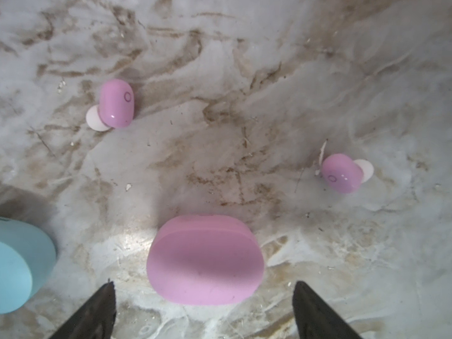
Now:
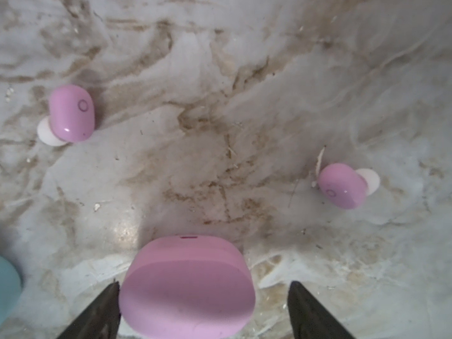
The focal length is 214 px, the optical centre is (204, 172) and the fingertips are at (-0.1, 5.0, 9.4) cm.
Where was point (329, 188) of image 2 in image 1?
[331, 174]
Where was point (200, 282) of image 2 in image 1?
[219, 250]
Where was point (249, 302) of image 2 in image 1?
[259, 269]
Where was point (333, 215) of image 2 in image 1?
[334, 201]
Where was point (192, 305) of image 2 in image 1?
[211, 270]
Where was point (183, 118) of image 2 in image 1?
[207, 112]
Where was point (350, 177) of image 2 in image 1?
[349, 165]
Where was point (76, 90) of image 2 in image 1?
[123, 83]
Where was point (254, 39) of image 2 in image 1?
[269, 47]
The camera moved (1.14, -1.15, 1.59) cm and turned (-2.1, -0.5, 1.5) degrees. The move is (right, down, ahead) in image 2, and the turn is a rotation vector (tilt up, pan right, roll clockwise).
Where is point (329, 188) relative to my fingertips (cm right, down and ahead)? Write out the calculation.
Same point in image 1: (331, 174)
Lens distortion: small
With the camera's turn undone = (331, 174) rotated by (2.1, 0.5, -1.5) degrees = (334, 163)
Disparity in y = 163 − 188 = -25 px
Pixels from centre = 163 − 172 = -9 px
Depth = (focal length × move down − pixels from centre × move ahead) / disparity = (214 × (-1.15) − (-9) × 1.59) / (-25) = (-246.1 − (-14.31)) / (-25) = -231.79 / (-25) = 9.3 cm
Right of the camera = (x − centre x) × depth / focal length = (329 − 204) × 9.3 / 214 = 5.4 cm
Down from the camera = (y − centre y) × depth / focal length = (188 − 172) × 9.3 / 214 = 0.7 cm
Offset = (right, down, depth) − fingertips = (5.4, 0.7, 9.3) − (-0.1, 5.0, 9.4) = (5.5, -4.3, -0.1) cm
Between the fingers? no
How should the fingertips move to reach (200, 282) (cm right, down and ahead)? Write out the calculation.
Same point in image 1: (219, 250)
Lens distortion: small
With the camera's turn undone = (219, 250) rotated by (2.1, 0.5, -1.5) degrees = (223, 241)
Disparity in y = 241 − 282 = -41 px
Pixels from centre = 241 − 172 = 69 px
Depth = (focal length × move down − pixels from centre × move ahead) / disparity = (214 × (-1.15) − 69 × 1.59) / (-41) = (-246.1 − 109.71) / (-41) = -355.81 / (-41) = 8.7 cm
Right of the camera ≈ -0.1 cm
Down from the camera ≈ 4.2 cm
Offset = (right, down, depth) − fingertips = (-0.1, 4.2, 8.7) − (-0.1, 5.0, 9.4) = (0.0, -0.8, -0.7) cm
Between the fingers? maybe
